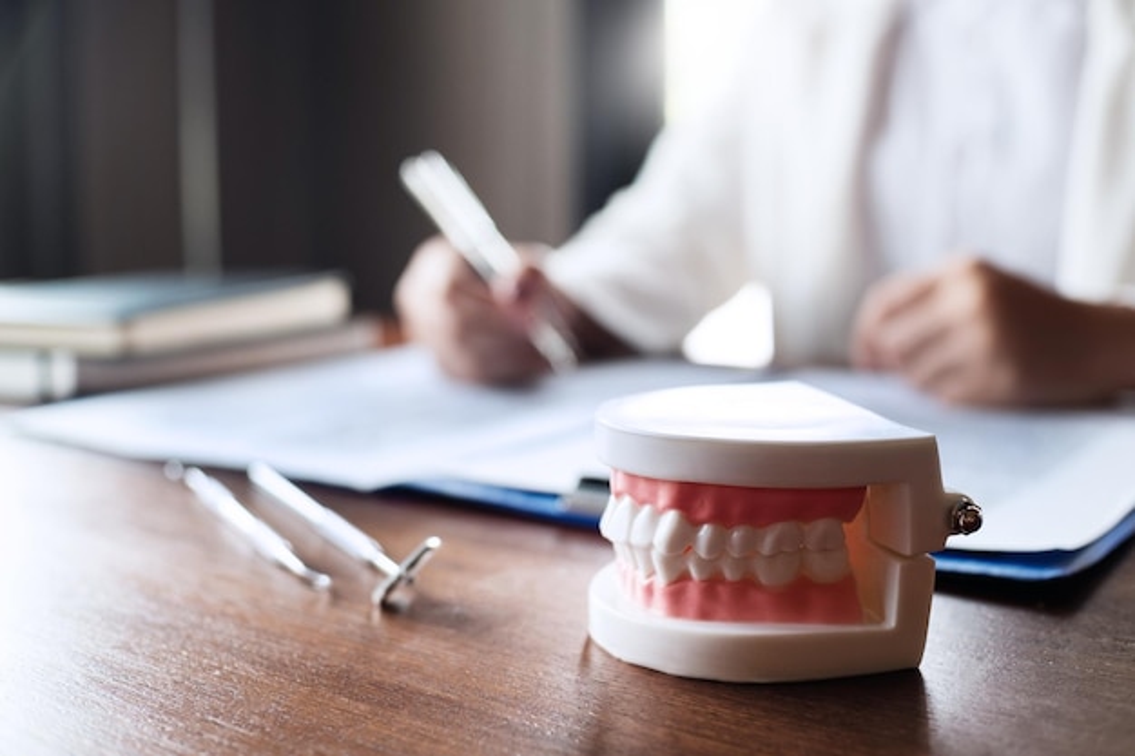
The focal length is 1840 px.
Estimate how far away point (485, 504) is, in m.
0.497
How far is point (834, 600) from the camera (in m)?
0.397
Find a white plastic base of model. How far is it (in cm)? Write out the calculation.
Position in the image: (773, 640)
Edge pixels: (595, 640), (925, 626)
Span in the image = √((925 − 595)² + (640 − 626)²) = 330 px
Real span ≈ 7.1 cm
Distance from the camera = focal length × real span / span in the image = 1840 × 7.1 / 330 = 39.6 cm
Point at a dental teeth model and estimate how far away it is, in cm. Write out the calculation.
Position in the image: (767, 535)
Edge pixels: (601, 521), (974, 528)
Span in the image = √((974 − 601)² + (528 − 521)²) = 373 px
Real span ≈ 8.0 cm
Distance from the camera = focal length × real span / span in the image = 1840 × 8.0 / 373 = 39.5 cm
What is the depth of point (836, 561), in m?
0.394
